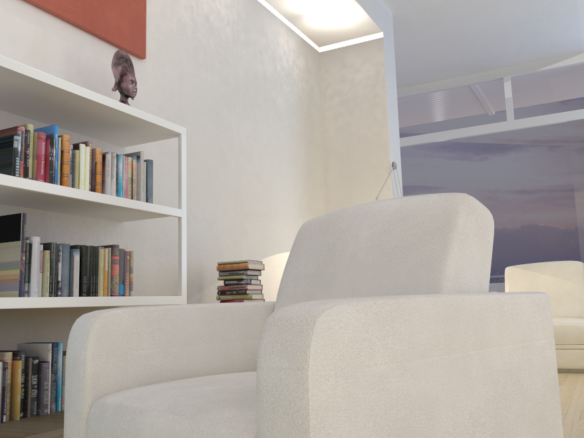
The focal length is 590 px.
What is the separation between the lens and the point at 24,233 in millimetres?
2408

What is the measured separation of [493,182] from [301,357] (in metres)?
13.0

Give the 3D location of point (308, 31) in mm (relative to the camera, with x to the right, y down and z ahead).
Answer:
(169, -1859, 5846)

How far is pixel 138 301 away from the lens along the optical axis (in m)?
2.85

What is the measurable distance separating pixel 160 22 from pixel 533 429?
11.4ft

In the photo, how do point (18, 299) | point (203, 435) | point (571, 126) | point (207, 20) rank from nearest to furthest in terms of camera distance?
1. point (203, 435)
2. point (18, 299)
3. point (207, 20)
4. point (571, 126)

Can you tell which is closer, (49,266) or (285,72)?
(49,266)

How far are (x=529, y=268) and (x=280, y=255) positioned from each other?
2170 millimetres

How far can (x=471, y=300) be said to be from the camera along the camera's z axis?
46.4 inches

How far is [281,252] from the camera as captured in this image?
5.07 meters

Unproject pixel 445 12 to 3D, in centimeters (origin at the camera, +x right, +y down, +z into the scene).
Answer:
(164, -220, 622)

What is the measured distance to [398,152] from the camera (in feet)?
19.6

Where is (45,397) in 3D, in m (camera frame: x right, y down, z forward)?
(-0.99, 0.71, 2.40)

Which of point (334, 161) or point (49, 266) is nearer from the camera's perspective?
point (49, 266)

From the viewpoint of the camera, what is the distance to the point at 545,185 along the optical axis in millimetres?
13323

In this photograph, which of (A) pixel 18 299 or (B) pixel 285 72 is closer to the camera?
(A) pixel 18 299

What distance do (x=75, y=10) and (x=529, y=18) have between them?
5058mm

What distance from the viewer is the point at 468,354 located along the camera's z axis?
1.14m

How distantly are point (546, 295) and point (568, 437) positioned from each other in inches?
49.1

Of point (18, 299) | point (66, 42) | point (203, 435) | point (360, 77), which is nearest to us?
point (203, 435)

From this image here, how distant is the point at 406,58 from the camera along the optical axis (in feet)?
24.3

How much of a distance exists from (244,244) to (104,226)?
1.43 meters

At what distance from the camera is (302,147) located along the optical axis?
5642 mm
